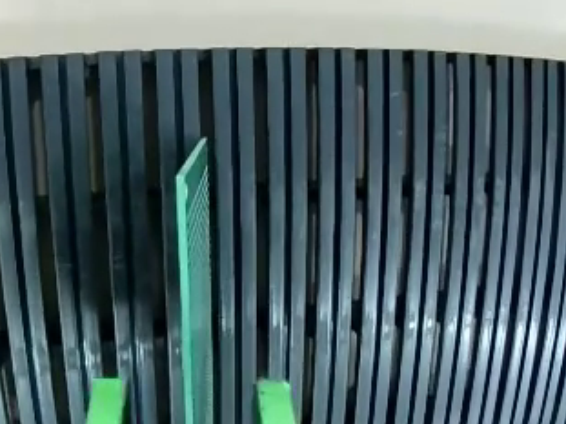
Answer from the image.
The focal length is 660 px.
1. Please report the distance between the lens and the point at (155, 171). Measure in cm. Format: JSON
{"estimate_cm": 18}
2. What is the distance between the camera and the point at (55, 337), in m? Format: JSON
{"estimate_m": 0.18}
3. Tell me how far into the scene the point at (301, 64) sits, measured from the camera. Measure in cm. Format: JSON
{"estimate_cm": 19}
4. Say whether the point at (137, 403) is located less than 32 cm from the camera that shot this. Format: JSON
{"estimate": true}
